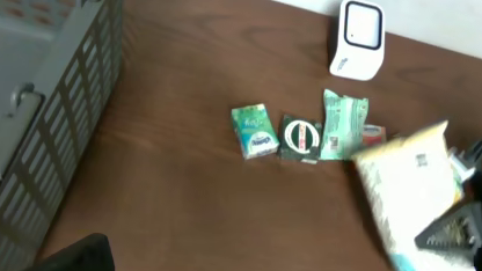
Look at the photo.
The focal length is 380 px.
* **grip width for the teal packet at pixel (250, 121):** 5.2 cm
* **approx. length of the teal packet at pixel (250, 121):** 7.6 cm
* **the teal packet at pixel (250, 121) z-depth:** 55.7 cm
